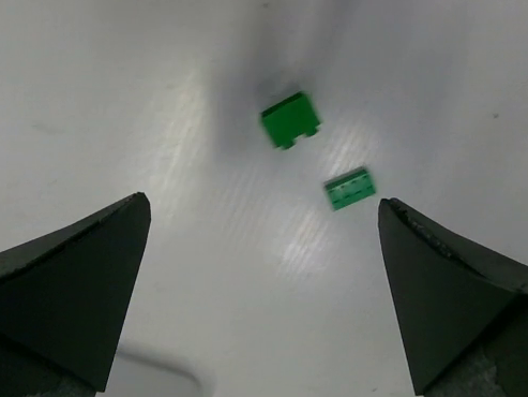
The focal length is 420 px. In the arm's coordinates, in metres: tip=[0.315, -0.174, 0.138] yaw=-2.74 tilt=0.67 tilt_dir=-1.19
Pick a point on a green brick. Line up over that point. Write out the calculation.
Green brick: at (352, 187)
Going straight down, the gripper lands at: (268, 140)
Gap right in the picture ≈ 0.057 m
Gap up in the picture ≈ -0.031 m
Picture right, in the arm's axes = (cos(yaw), sin(yaw)) = (cos(-2.74), sin(-2.74)) = (-0.920, -0.391)
Picture up, in the arm's axes = (-sin(yaw), cos(yaw)) = (0.391, -0.920)
Move = gap right × picture right + gap up × picture up = 0.057 × (-0.920, -0.391) + (-0.031) × (0.391, -0.920) = (-0.065, 0.006) m
Target = tip + move = (0.315, -0.174) + (-0.065, 0.006) = (0.250, -0.168) m
Length of the move = √((-0.065)² + 0.006²) = 0.065 m
Lined up before the move (within 0.02 m)? 0.065 ≥ 0.02, so no
